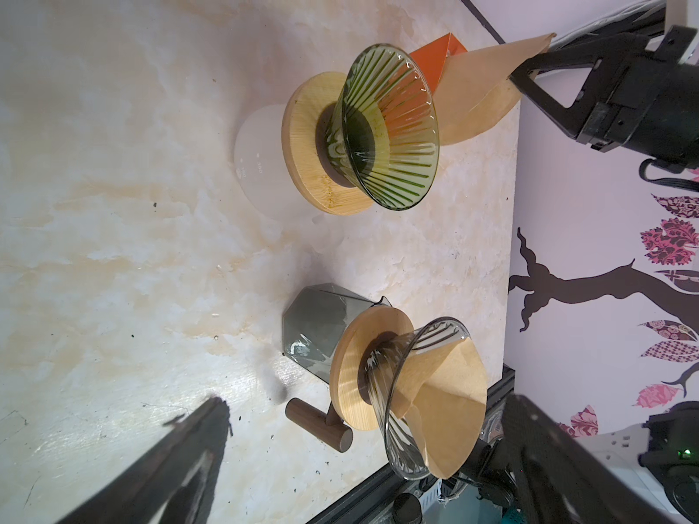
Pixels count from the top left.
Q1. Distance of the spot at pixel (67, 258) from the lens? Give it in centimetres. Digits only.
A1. 20.6

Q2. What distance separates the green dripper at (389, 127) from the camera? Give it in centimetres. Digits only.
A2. 22.9

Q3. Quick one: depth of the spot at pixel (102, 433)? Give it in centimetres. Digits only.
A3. 23.0

